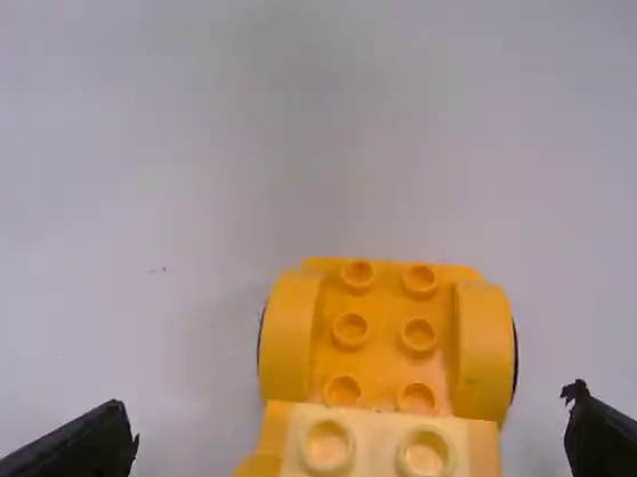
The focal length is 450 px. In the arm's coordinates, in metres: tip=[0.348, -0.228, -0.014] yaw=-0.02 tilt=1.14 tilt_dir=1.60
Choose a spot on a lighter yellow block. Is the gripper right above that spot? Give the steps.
Lighter yellow block: pixel (372, 475)
Spot straight below the gripper: (350, 422)
Gap right in the image ≈ 0.005 m
Gap up in the image ≈ -0.014 m
Image right, in the arm's axes = (cos(yaw), sin(yaw)) = (cos(-0.02), sin(-0.02)) = (1.000, -0.020)
Image up, in the arm's axes = (-sin(yaw), cos(yaw)) = (0.020, 1.000)
Move = gap right × image right + gap up × image up = 0.005 × (1.000, -0.020) + (-0.014) × (0.020, 1.000) = (0.005, -0.014) m
New position = tip + move = (0.348, -0.228) + (0.005, -0.014) = (0.353, -0.242) m
Length of the move = √(0.005² + (-0.014)²) = 0.015 m
Lined up (within 0.02 m)? 0.015 < 0.02, so yes
